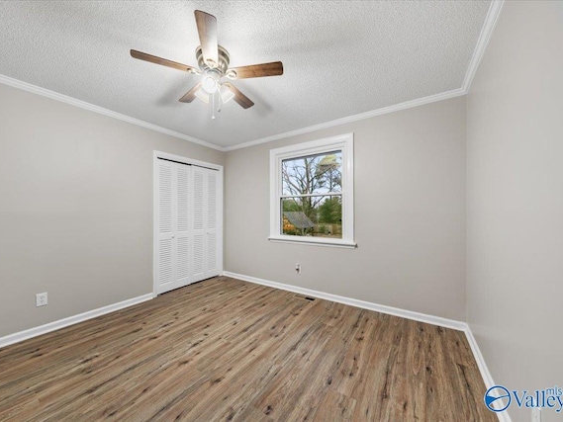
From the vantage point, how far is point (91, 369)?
1.68m

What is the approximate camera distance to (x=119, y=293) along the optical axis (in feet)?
9.03

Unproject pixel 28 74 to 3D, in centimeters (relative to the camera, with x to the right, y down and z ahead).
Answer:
(-239, -128, 192)

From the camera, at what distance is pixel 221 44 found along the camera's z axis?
5.46 feet

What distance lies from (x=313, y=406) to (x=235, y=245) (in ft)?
9.76

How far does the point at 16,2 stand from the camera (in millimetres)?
1265

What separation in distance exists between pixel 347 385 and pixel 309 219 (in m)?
2.20

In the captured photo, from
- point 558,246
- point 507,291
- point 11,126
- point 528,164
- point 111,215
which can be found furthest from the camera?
point 111,215

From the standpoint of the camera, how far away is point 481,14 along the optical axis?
1.49 m

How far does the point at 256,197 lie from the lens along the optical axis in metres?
3.91

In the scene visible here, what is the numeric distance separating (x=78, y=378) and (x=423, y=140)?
394 cm

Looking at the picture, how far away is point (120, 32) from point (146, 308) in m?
2.93

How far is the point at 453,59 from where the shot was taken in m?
1.94

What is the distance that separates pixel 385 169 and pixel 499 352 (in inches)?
77.4

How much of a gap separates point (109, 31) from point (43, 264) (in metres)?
2.34

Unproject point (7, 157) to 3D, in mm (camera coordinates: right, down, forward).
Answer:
(-2642, -513, 1949)

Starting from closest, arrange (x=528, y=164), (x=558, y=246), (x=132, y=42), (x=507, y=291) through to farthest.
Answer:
(x=558, y=246), (x=528, y=164), (x=507, y=291), (x=132, y=42)

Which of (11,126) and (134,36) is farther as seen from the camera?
(11,126)

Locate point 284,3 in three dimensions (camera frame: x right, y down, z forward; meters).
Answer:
(0.01, -1.29, 1.36)

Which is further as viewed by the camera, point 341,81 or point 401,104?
point 401,104

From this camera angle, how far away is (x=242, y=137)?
147 inches

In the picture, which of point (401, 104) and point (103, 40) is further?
point (401, 104)

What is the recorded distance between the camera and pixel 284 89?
231cm
